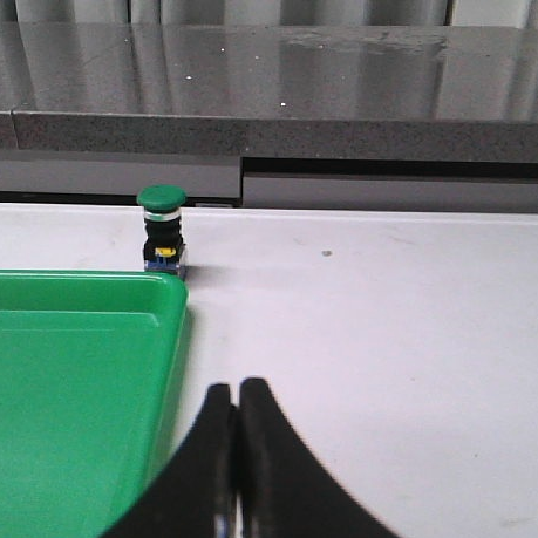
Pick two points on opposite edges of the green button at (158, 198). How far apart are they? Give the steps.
Real size ≈ 3.6 cm
Endpoints: (137, 198), (185, 198)
Size in pixels = 185 - 137 = 48 px
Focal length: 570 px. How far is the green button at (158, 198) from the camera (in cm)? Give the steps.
Distance = focal length · real size / size in pixels = 570 · 3.6 / 48 = 42.8 cm
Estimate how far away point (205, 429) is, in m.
0.093
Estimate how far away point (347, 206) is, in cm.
59.9
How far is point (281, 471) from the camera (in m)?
0.080
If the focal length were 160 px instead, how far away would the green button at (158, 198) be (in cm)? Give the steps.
Distance = focal length · real size / size in pixels = 160 · 3.6 / 48 = 12.0 cm
